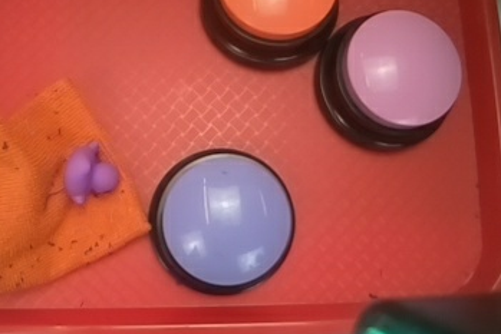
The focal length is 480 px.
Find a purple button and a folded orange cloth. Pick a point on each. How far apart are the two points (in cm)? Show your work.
Purple button: at (223, 218), depth ≈ 25.5 cm
Folded orange cloth: at (32, 191), depth ≈ 24.7 cm
Offset across the image ≈ 10.1 cm
Depth offset = 25.5 − 24.7 = 0.8 cm
Straight-line distance = √(offset across the image² + depth offset²) = √(10.1² + 0.8²) = 10.1 cm
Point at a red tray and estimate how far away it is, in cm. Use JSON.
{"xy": [178, 43], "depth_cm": 29.8}
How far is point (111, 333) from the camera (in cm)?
27.1
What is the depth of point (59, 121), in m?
0.271
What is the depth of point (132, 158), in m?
0.291
